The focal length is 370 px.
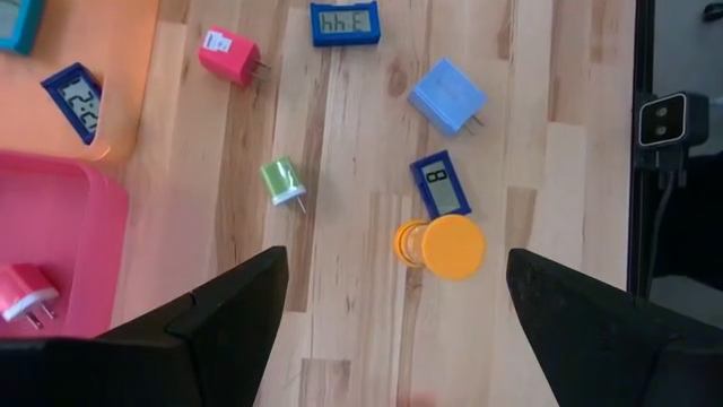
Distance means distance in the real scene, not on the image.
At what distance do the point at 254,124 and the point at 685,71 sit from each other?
0.449 meters

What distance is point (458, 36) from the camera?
1.180 ft

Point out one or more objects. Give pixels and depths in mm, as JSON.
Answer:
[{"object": "small blue clock", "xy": [442, 185], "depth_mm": 337}, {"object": "lavender adapter", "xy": [447, 95], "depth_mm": 326}, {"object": "orange hourglass", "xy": [440, 245], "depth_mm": 244}, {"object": "green plug", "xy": [278, 180], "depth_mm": 302}, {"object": "pink plug", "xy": [24, 295], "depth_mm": 272}, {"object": "red plug", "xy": [229, 57], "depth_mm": 299}]

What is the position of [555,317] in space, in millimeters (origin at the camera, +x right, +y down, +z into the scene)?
(44, 25, 84)

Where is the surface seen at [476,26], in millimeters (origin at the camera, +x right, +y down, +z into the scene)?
(112, -180, 362)

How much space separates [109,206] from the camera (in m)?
0.278

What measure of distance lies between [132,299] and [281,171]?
0.169m

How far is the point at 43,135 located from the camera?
0.308 m

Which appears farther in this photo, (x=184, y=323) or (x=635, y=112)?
(x=635, y=112)

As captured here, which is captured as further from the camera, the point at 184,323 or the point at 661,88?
the point at 661,88

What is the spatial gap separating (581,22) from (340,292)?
368 mm

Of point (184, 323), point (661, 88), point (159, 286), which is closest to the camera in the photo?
point (184, 323)

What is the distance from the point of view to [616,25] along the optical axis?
0.381 meters

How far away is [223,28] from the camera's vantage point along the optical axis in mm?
333

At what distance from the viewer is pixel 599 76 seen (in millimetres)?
375

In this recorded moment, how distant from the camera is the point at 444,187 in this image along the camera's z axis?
0.337m

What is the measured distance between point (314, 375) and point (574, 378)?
0.284 meters

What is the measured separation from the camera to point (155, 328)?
61mm
